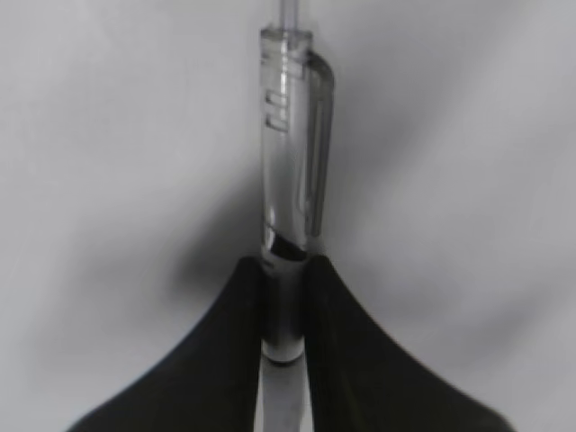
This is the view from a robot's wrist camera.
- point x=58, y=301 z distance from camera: 0.120 m
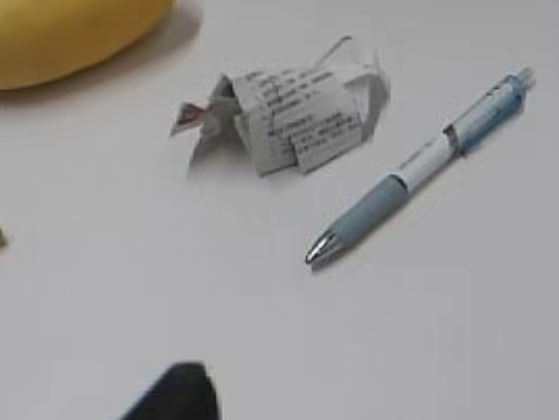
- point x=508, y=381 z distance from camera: 0.366 m
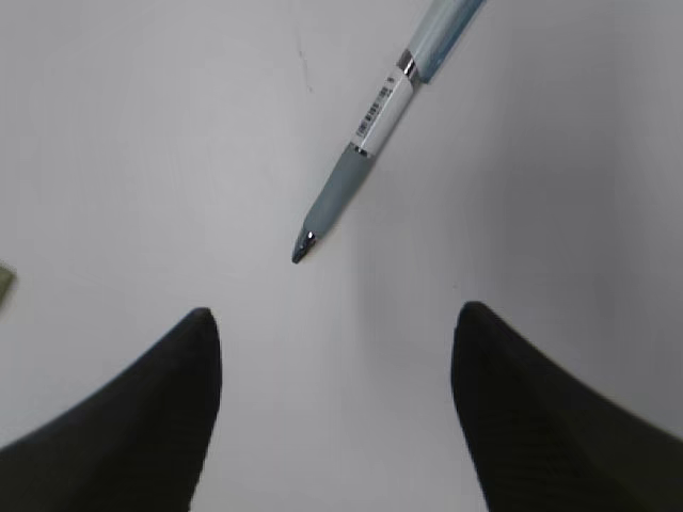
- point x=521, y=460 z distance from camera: 0.084 m
